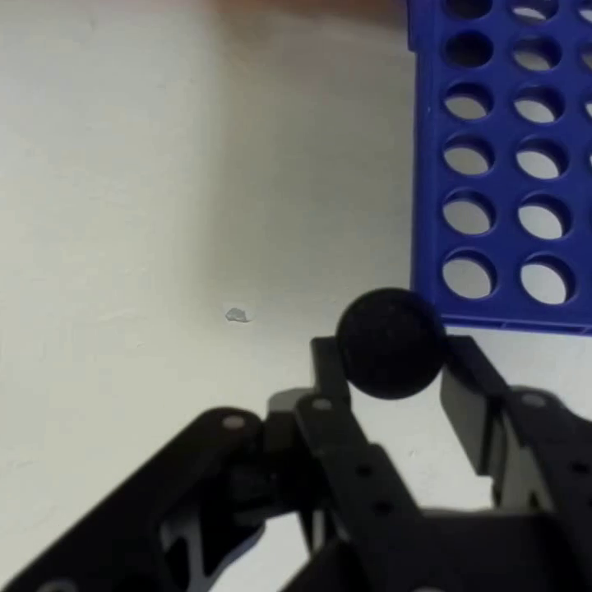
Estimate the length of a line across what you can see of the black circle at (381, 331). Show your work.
Real size ≈ 3.1 cm
Edge pixels: (362, 295), (416, 393)
Size in pixels = √((416 - 362)² + (393 - 295)²) = 112 px
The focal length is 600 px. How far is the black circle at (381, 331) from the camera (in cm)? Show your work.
Depth = focal length × real size / size in pixels = 600 × 3.1 / 112 = 16.6 cm
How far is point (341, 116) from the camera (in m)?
0.405
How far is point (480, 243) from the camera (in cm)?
27.3
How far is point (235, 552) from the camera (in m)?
0.118
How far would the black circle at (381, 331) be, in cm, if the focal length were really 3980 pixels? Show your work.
Depth = focal length × real size / size in pixels = 3980 × 3.1 / 112 = 110.2 cm
